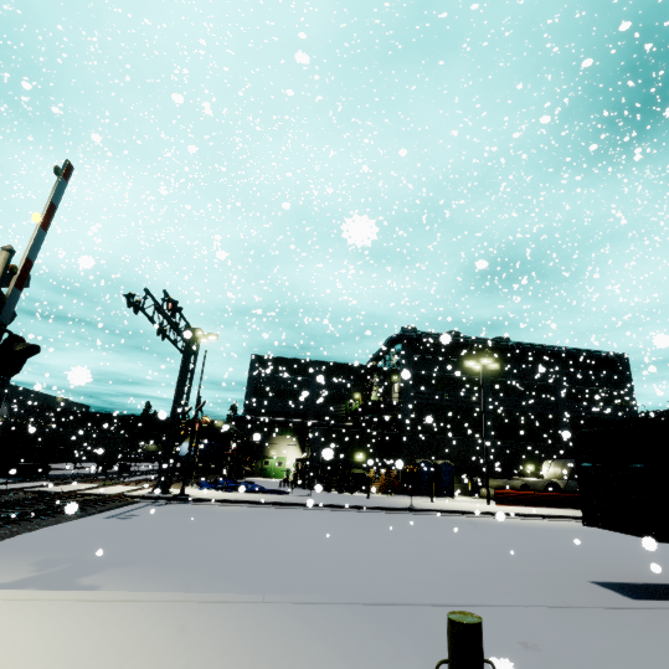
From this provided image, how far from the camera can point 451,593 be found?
784cm

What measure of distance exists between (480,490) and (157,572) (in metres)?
32.5

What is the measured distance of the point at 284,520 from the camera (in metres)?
16.4

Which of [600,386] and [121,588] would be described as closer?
[121,588]

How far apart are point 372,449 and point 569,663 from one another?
31668 mm

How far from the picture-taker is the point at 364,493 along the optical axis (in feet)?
108

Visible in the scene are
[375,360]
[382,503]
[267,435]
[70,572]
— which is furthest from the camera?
[267,435]

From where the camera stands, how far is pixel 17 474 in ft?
110

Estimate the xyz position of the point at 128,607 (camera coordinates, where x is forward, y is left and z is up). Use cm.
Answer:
(567, 279, -375)

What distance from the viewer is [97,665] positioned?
4115 mm

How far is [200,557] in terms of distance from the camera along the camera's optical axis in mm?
9738

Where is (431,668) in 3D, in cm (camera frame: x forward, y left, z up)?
(429, -106, -360)

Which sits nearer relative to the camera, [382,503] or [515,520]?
[515,520]

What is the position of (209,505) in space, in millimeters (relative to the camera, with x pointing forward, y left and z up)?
(19977, 6044, -8457)

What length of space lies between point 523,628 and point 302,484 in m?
31.1

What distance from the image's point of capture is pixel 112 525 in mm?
13332

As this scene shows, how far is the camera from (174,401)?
930 inches

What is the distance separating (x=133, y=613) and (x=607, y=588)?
956 centimetres

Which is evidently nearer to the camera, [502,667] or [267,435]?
[502,667]

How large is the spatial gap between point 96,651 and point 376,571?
20.7ft

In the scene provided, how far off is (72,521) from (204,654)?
12.0 m

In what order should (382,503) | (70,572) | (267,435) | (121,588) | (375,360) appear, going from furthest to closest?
(267,435)
(375,360)
(382,503)
(70,572)
(121,588)

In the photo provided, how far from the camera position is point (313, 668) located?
4.19 m
